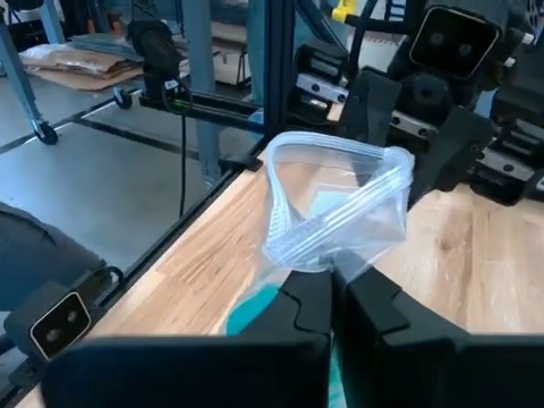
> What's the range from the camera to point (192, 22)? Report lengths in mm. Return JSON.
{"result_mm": 1286}
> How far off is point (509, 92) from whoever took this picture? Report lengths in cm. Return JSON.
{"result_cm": 43.2}
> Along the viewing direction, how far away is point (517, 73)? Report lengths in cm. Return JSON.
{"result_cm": 42.1}
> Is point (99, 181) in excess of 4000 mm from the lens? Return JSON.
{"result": false}
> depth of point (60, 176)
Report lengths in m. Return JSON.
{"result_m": 1.893}
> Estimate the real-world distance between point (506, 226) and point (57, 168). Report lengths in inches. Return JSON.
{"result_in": 81.2}
